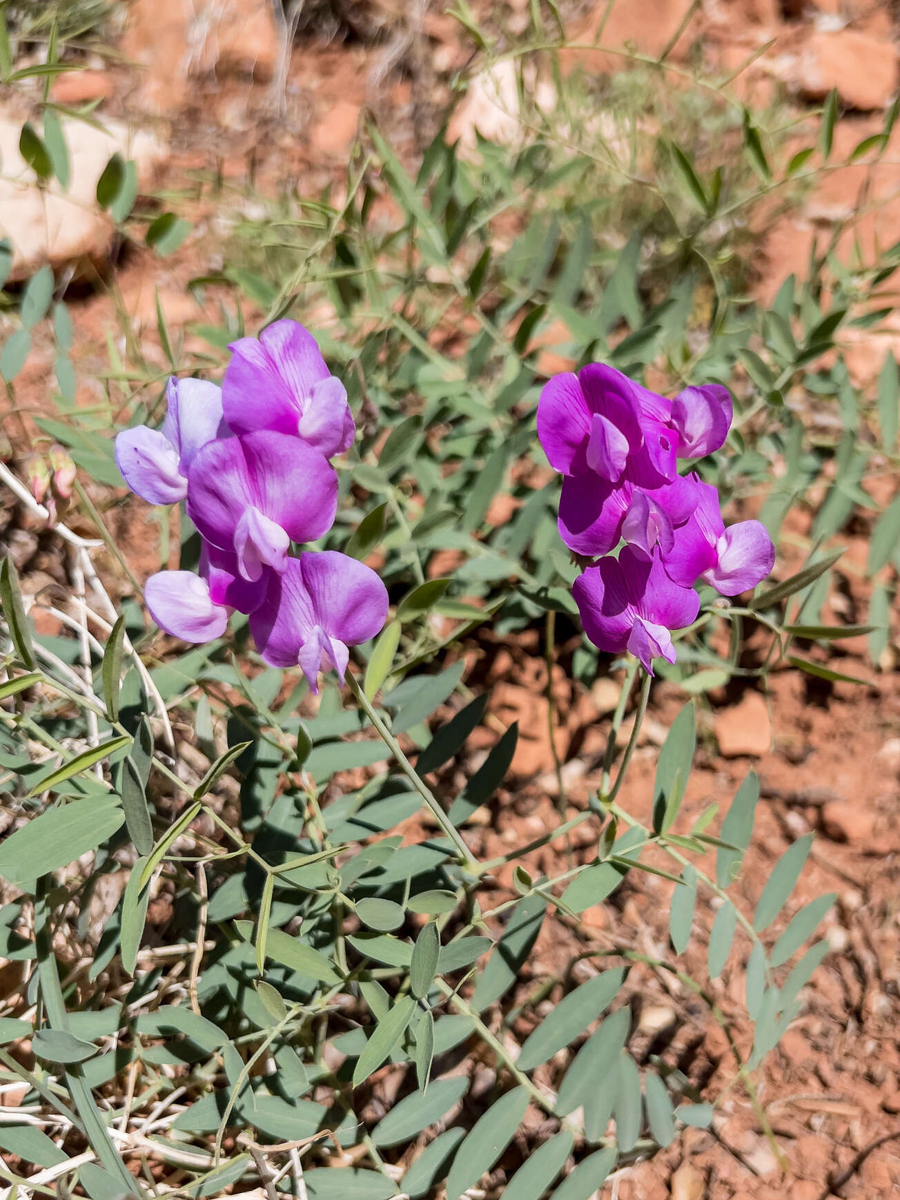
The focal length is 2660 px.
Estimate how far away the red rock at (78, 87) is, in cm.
90.5
